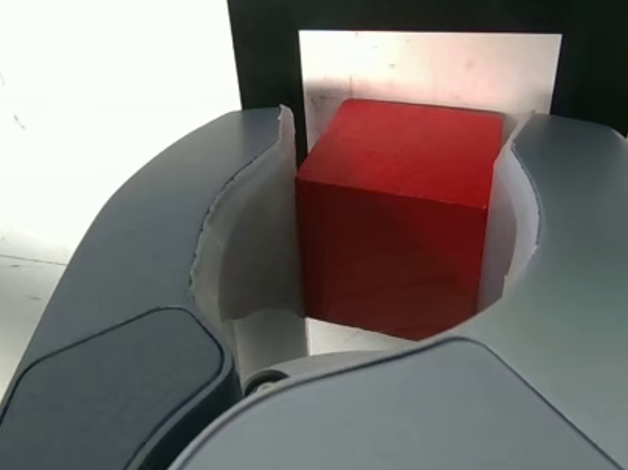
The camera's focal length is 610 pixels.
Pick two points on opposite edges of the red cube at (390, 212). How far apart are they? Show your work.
Physical span ≈ 5.5 cm
Edge pixels: (372, 331), (408, 104)
Apparent span = √((408 - 372)² + (331 - 104)²) = 230 px
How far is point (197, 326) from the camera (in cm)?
7.3
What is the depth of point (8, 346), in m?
0.268
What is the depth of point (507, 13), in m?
0.136
